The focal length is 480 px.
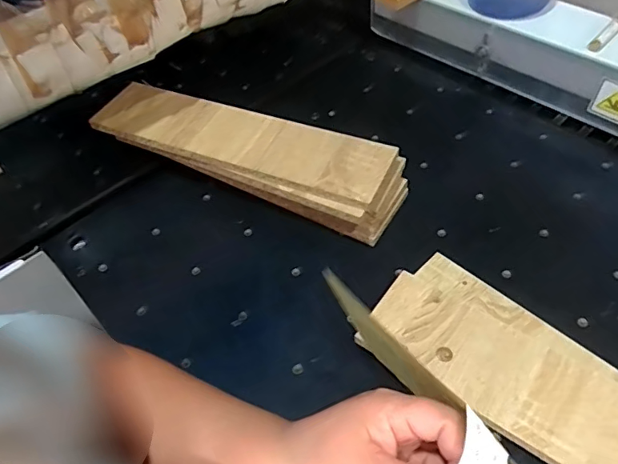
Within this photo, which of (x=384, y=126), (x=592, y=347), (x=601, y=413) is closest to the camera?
(x=601, y=413)

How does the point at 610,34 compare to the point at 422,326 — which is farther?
the point at 610,34

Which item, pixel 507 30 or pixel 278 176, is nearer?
pixel 278 176

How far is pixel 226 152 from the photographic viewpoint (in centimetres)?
56.5

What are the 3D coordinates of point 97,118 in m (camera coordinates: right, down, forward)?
(-0.271, -0.146, 0.620)

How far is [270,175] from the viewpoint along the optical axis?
1.765 ft

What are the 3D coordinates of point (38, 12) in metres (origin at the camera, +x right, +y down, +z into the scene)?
(-0.248, -0.201, 0.443)

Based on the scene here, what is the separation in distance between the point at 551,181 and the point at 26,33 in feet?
1.94

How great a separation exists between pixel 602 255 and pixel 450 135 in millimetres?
250

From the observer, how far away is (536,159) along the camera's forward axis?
623mm

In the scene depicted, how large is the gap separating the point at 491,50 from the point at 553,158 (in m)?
0.17

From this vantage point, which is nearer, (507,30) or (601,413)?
(601,413)

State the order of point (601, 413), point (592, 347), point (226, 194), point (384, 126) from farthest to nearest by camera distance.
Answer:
point (384, 126) → point (226, 194) → point (592, 347) → point (601, 413)

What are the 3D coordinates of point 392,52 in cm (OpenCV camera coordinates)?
(13.6, -29.2, 78.9)

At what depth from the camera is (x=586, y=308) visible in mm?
483

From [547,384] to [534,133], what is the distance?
0.37m

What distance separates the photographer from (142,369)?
343mm

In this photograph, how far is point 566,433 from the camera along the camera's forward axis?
15.22 inches

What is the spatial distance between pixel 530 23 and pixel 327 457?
2.010ft

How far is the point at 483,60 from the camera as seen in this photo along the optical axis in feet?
2.23

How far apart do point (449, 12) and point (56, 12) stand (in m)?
0.52

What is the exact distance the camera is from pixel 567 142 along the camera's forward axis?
2.117 ft

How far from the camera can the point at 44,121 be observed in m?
0.74
